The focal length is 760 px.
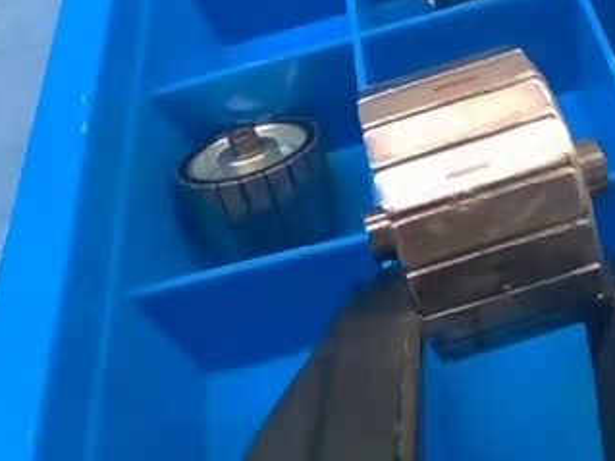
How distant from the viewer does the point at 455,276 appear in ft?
0.284

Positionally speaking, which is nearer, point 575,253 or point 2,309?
point 575,253

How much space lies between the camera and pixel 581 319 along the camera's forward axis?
8.7 cm

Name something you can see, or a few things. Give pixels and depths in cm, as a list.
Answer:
- blue tray (58, 388): 12.6 cm
- roller (477, 205): 8.3 cm

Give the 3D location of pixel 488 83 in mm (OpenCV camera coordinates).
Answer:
(22, -18, 90)

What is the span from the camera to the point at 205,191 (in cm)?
17.1

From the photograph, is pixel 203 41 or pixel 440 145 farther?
pixel 203 41

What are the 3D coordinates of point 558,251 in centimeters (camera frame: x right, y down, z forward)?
(2.8, 0.2, 8.3)

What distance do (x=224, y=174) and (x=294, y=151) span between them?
0.016 metres

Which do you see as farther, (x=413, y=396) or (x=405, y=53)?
(x=405, y=53)

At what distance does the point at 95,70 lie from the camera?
17.0 centimetres

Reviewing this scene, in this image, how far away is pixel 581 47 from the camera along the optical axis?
6.61 inches

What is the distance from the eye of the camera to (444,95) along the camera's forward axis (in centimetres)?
9.2

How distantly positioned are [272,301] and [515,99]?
79 millimetres

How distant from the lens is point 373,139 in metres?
0.092

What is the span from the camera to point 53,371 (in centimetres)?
12.6

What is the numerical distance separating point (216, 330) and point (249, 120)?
57 millimetres

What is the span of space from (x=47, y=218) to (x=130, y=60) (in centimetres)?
5.7
